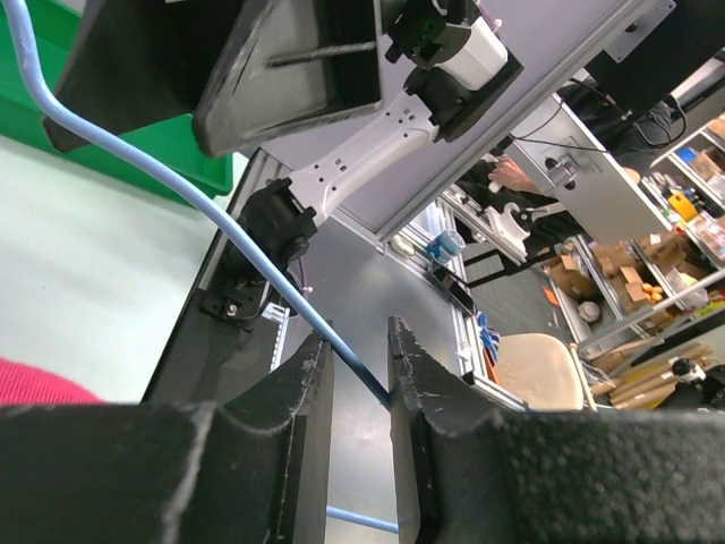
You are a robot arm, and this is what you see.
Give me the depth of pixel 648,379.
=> That's 381.0 centimetres.
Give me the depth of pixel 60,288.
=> That's 44.0 centimetres.
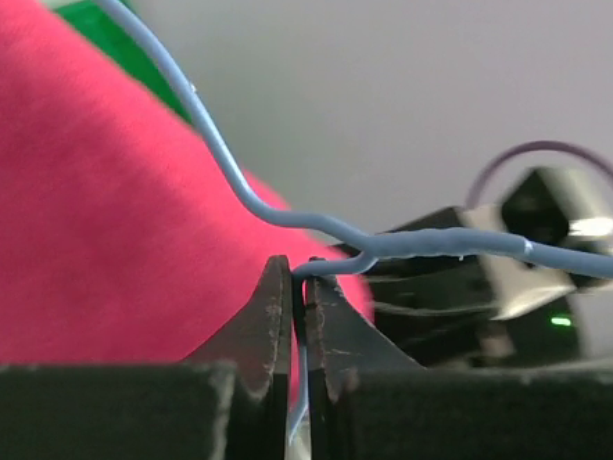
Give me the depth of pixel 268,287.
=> That's 11.9 centimetres.
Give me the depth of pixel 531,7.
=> That's 68.6 centimetres.
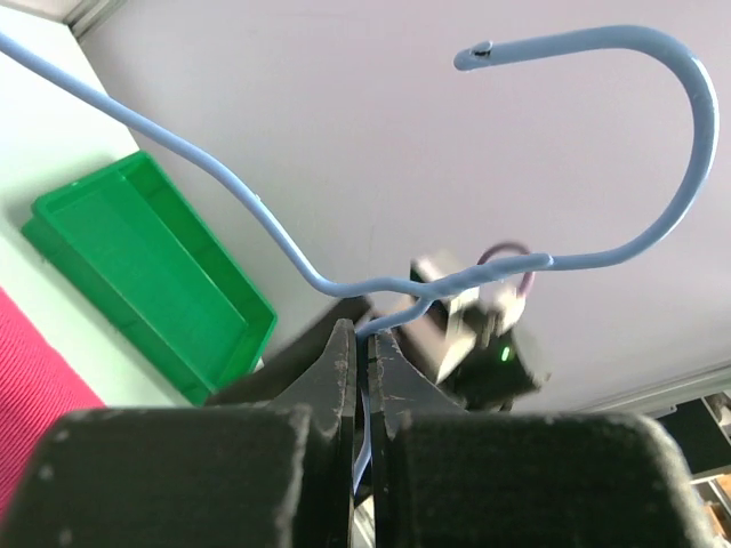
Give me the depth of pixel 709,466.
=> That's 79.0 centimetres.
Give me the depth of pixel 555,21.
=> That's 63.7 centimetres.
